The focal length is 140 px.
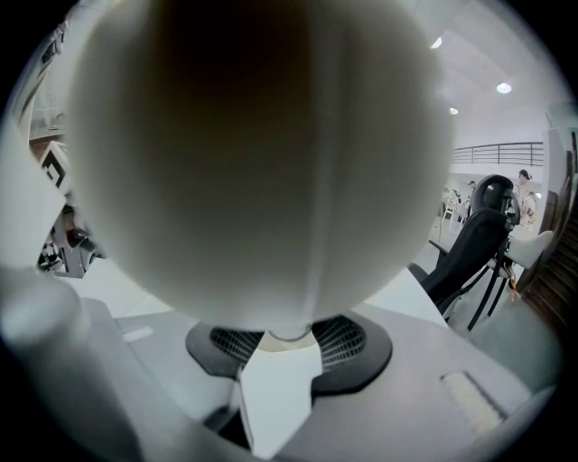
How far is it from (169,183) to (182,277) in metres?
0.04

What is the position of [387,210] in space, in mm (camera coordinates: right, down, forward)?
(40, -7, 49)

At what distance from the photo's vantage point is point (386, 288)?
271mm

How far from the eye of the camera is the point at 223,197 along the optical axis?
0.04 meters

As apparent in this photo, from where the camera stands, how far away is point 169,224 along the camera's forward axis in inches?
1.81

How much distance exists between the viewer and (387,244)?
4.9 centimetres

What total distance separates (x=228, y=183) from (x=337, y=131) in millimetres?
48

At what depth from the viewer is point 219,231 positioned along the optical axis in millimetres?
47

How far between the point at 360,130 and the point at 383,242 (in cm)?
4.8

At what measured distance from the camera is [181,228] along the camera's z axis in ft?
0.15

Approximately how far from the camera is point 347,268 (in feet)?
0.16

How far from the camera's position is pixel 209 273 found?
0.157ft

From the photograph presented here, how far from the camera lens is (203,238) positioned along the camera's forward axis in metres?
0.05

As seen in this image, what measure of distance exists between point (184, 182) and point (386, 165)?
8.3cm

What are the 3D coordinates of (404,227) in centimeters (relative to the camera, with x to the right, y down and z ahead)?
(4.9, 0.0, 4.9)

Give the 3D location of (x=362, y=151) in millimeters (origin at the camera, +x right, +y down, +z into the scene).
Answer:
(29, -31, 48)

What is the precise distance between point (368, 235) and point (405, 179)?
1.28 inches
